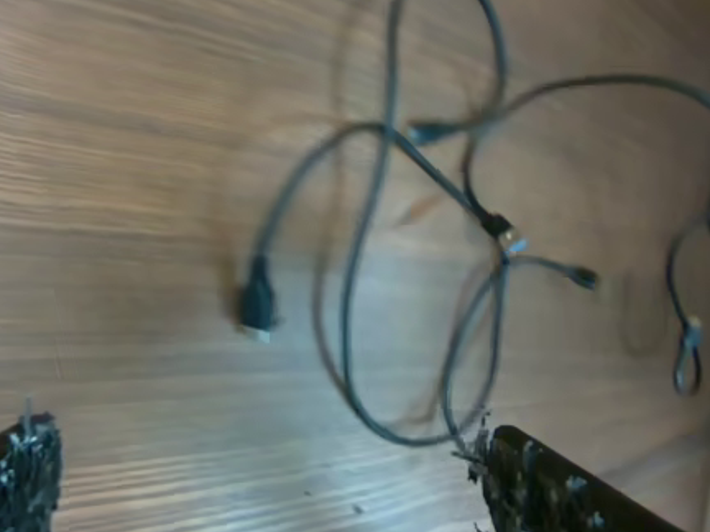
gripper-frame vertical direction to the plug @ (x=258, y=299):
Down.
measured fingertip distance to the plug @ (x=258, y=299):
8.8 inches.
